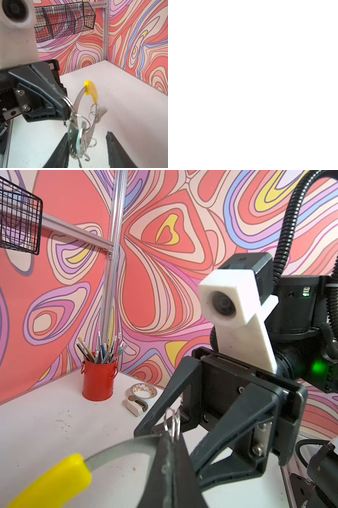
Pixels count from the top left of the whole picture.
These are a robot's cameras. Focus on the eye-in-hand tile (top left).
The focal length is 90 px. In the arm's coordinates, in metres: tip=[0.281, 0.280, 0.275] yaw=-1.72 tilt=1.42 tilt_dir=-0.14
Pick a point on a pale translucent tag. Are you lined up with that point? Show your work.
Pale translucent tag: pixel (79, 139)
Where the gripper would land, going straight down: (86, 140)
Offset right in the picture ≈ -0.005 m
Offset up in the picture ≈ -0.007 m
Picture right, in the arm's axes = (cos(yaw), sin(yaw)) = (cos(-1.72), sin(-1.72)) = (-0.149, -0.989)
Picture up, in the arm's axes = (-sin(yaw), cos(yaw)) = (0.989, -0.149)
Move = offset right · picture right + offset up · picture up = -0.005 · (-0.149, -0.989) + (-0.007) · (0.989, -0.149) = (-0.006, 0.006) m
New position = tip + move = (0.281, 0.280) + (-0.006, 0.006) = (0.275, 0.286) m
Length of the move = √((-0.006)² + 0.006²) = 0.008 m
Lined up (within 0.02 m)? 0.008 < 0.02, so yes
